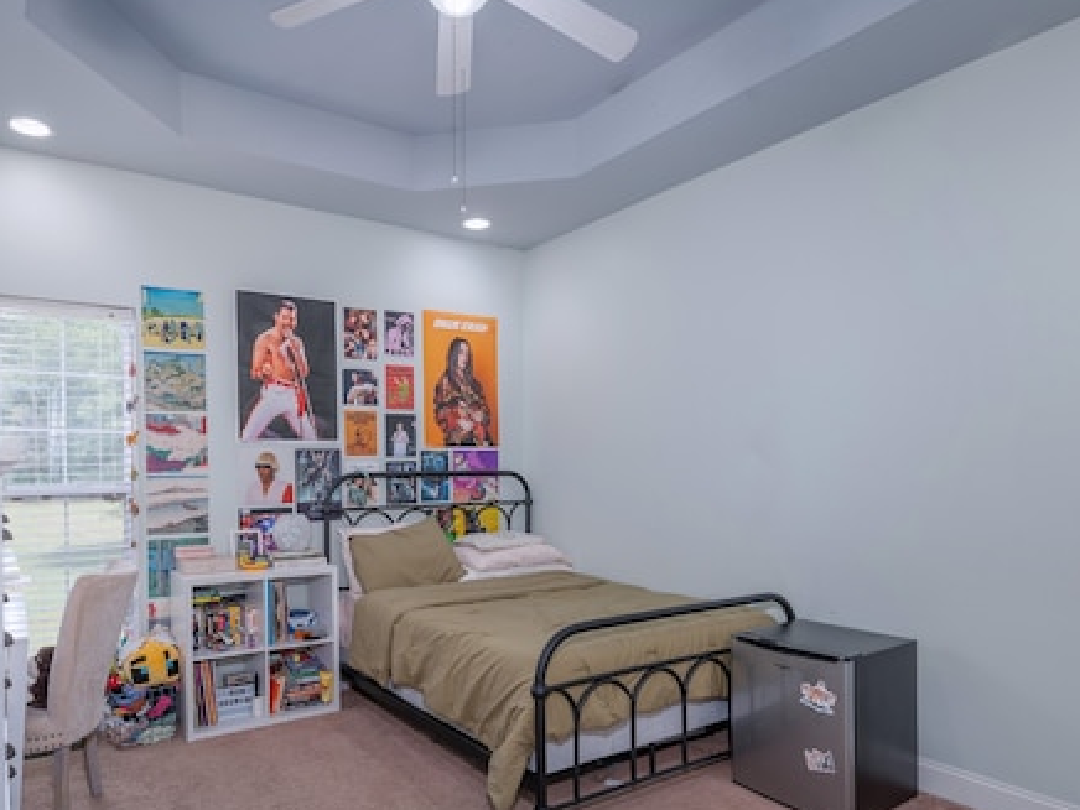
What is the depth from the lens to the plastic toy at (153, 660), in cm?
346.5
